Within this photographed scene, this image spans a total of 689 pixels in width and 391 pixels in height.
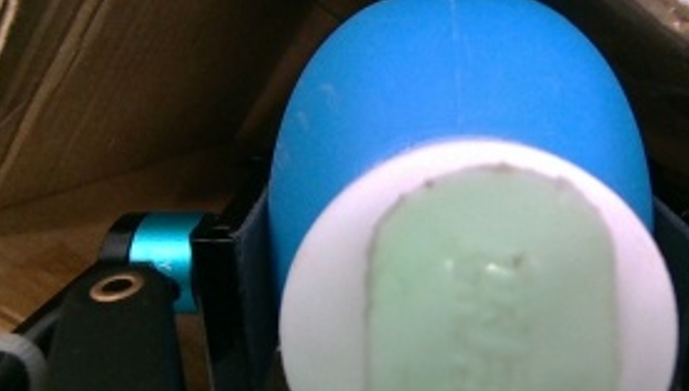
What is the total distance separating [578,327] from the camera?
62mm

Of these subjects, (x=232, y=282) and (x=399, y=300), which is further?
(x=232, y=282)

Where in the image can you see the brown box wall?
[115, 63]

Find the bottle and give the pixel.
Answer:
[453, 110]

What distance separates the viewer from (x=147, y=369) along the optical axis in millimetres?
66

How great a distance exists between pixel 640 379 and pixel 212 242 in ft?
0.200

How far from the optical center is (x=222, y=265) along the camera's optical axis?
0.084m

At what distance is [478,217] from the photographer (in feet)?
0.204

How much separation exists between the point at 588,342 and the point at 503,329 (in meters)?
0.010

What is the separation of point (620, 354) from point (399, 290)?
0.027m

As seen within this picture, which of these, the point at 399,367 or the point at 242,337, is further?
the point at 242,337

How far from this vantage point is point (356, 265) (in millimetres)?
66

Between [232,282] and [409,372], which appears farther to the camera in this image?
[232,282]

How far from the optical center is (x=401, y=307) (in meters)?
0.065

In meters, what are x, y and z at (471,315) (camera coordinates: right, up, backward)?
(0.015, -0.014, -0.064)

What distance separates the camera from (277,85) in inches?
8.79

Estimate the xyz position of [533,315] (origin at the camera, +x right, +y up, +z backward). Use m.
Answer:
(0.022, -0.014, -0.063)

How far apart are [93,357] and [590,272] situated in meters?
0.059

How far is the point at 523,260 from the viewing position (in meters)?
0.062
